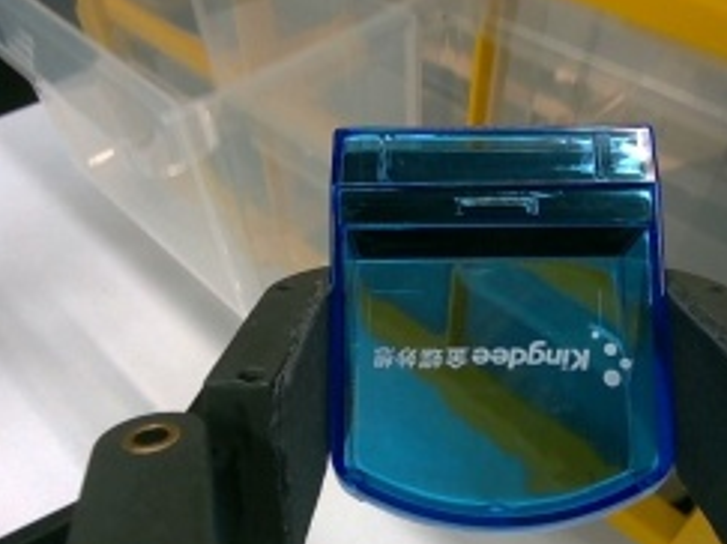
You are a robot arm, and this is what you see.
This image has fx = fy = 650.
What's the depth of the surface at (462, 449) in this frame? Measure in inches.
~3.3 inches
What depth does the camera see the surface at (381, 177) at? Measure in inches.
~3.6 inches
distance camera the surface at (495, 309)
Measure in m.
~0.087 metres
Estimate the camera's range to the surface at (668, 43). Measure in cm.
~14.1 centimetres
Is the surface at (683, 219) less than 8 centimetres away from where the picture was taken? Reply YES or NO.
NO
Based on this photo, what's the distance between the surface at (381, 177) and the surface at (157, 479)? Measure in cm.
~4.8 centimetres
